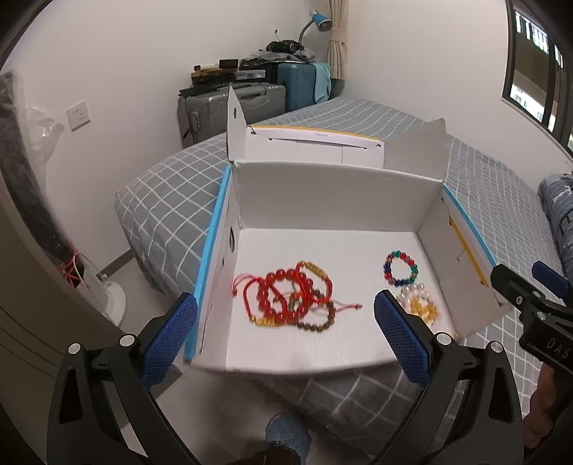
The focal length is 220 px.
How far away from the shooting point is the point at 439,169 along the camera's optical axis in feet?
0.958

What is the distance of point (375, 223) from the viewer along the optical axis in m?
0.345

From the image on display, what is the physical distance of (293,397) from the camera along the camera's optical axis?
220 millimetres

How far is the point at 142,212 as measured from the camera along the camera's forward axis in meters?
0.375

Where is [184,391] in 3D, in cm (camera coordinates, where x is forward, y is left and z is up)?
(56.9, 35.1, -55.0)

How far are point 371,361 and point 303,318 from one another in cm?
10.0

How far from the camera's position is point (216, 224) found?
0.191m

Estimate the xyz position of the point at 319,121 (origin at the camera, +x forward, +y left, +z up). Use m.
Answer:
(0.818, -0.142, 0.468)

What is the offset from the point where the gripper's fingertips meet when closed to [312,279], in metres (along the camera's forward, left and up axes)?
(0.157, -0.037, -0.025)

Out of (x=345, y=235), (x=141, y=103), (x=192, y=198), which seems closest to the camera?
(x=345, y=235)

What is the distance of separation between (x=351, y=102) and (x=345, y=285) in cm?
114.8

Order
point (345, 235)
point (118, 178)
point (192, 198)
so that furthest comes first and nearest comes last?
point (118, 178), point (192, 198), point (345, 235)

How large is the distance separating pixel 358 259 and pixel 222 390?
2.147 feet

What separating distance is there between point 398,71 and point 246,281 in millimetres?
1332

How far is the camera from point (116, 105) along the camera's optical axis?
532 millimetres

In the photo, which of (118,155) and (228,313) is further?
(118,155)

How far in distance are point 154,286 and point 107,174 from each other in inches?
22.37

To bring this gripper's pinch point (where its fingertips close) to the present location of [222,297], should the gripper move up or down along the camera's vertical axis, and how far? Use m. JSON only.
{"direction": "down", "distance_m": 0.029}

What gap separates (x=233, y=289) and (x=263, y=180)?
146 mm

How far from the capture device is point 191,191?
404 millimetres

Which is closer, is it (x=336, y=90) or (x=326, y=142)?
(x=326, y=142)

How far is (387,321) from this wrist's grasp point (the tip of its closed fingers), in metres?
0.063

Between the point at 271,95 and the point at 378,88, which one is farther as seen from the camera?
the point at 378,88

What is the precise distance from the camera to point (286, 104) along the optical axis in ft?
3.107

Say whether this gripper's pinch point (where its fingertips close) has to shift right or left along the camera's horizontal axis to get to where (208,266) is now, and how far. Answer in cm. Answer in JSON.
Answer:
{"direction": "left", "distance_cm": 5.9}

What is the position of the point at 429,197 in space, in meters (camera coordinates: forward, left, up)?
(0.304, -0.238, 0.062)

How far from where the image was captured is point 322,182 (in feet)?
0.940
